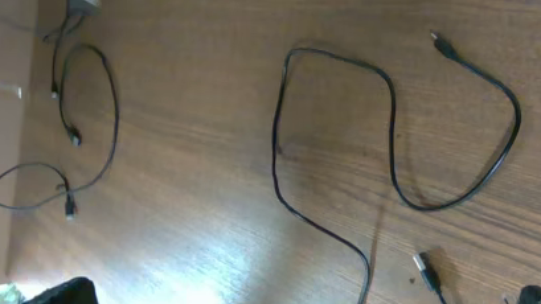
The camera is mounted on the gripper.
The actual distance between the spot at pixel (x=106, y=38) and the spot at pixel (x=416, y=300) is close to 58.5 cm.
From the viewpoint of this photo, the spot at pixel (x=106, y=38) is 68.2 cm away.
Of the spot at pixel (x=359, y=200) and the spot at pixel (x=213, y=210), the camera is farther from the spot at pixel (x=213, y=210).
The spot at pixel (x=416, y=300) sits 33.0 cm from the camera.
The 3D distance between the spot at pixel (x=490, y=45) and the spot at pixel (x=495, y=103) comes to 4.3 cm.
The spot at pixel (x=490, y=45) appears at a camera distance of 29.8 cm.
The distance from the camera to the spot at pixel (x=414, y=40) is 33.7 cm.
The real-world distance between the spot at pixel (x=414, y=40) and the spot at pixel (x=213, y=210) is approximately 28.8 cm.
